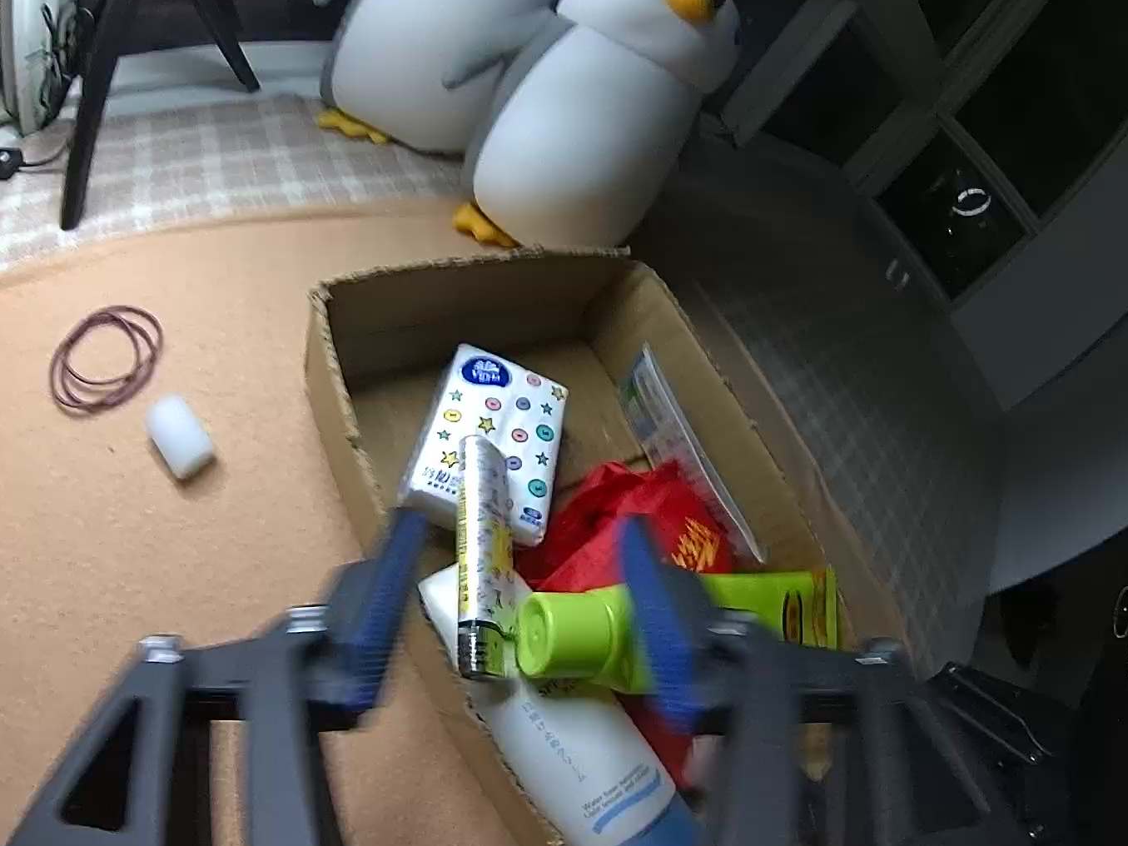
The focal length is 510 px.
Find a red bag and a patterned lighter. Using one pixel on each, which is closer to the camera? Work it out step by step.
Red bag: pixel (591, 536), depth ~ 20.2 cm
Patterned lighter: pixel (484, 552), depth ~ 15.6 cm
Comparison: 15.6 < 20.2
Closer to the camera: patterned lighter
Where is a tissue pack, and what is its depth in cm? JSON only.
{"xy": [494, 435], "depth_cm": 19.8}
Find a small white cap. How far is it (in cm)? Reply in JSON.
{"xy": [180, 437], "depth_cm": 16.7}
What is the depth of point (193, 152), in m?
0.259
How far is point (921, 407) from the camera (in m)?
0.532
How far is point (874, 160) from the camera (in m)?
1.020
